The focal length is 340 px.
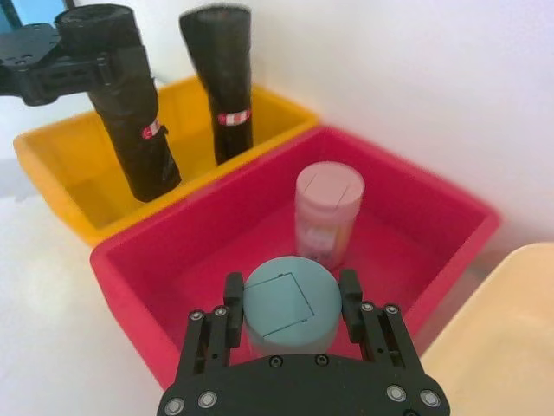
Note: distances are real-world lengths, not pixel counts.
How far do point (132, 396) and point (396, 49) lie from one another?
1.024 feet

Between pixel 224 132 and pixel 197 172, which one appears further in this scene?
pixel 197 172

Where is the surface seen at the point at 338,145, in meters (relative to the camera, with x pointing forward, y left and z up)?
(0.320, -0.057, 0.059)

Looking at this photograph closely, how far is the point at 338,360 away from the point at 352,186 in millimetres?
159

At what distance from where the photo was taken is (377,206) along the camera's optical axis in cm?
32.0

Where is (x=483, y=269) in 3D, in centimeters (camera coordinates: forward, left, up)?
(28.7, -17.4, -5.3)

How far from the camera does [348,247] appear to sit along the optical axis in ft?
1.003

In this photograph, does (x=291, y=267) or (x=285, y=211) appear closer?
(x=291, y=267)

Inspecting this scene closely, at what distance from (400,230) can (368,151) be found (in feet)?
0.260

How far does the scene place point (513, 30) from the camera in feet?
0.672

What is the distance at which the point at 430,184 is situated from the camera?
0.888 feet

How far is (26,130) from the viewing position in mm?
425

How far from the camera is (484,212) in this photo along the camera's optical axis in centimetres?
24.8

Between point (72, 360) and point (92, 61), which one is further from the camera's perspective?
point (72, 360)

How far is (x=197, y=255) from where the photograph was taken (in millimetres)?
284

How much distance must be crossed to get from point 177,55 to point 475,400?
0.515 meters

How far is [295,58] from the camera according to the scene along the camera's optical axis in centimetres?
33.9
